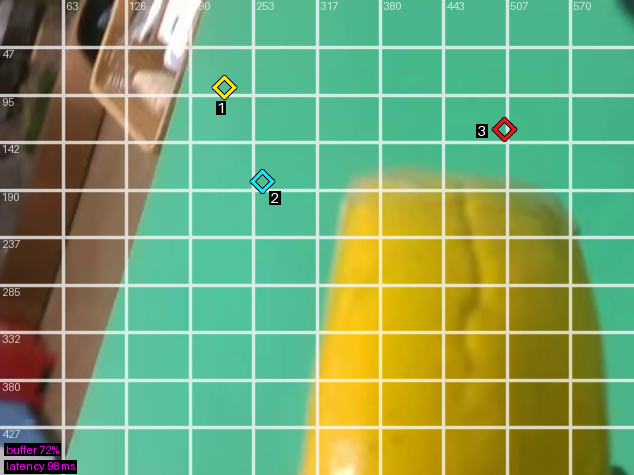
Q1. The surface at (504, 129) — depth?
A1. approx. 383 millimetres

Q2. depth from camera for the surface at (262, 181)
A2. approx. 556 millimetres

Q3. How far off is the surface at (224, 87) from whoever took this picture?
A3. approx. 637 millimetres

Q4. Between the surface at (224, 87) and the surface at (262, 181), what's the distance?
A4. approx. 105 millimetres

